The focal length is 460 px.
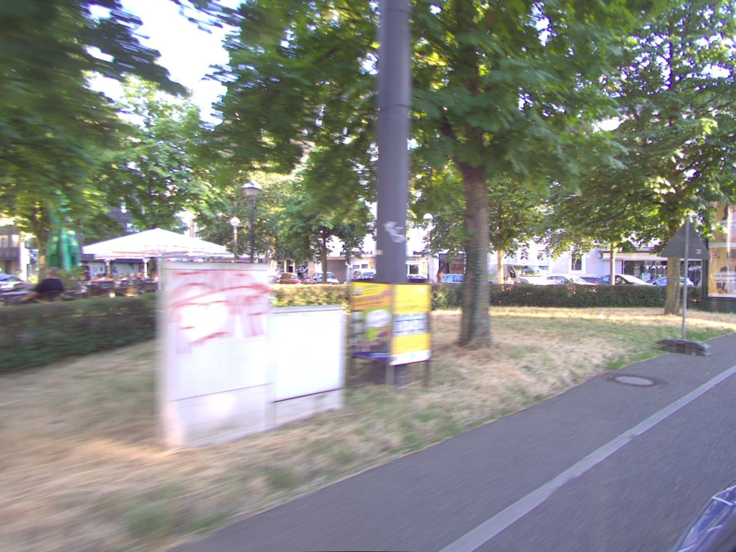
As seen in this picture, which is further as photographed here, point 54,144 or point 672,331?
point 672,331

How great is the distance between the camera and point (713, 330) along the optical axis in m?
11.4

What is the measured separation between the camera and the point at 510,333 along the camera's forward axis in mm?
9086

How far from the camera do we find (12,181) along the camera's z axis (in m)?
11.8

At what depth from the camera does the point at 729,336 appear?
10614mm

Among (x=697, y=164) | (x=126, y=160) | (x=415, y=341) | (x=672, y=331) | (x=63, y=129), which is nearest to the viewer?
(x=63, y=129)

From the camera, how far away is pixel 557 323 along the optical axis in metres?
10.8

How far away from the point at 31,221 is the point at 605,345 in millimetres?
26745

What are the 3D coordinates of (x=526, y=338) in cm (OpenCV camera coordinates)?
(295, 112, 855)

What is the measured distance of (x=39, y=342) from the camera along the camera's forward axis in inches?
247

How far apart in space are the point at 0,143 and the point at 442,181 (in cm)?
952

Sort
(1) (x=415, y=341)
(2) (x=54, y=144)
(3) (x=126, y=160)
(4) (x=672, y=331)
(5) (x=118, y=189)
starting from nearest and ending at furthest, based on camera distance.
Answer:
(1) (x=415, y=341), (2) (x=54, y=144), (4) (x=672, y=331), (3) (x=126, y=160), (5) (x=118, y=189)

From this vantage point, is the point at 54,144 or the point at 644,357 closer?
the point at 644,357

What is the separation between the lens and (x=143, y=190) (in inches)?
949

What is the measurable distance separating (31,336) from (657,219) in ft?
51.4

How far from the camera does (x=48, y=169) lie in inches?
427

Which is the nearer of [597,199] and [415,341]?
[415,341]

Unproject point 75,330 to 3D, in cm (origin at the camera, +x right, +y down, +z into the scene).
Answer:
(-445, 80, 689)

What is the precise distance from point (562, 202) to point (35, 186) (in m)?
13.9

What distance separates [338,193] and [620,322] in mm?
7752

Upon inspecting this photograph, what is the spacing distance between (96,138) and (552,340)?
7.86 meters

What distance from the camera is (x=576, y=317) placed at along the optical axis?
12238 mm

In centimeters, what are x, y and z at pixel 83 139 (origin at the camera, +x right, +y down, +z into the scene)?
(-281, -130, 445)
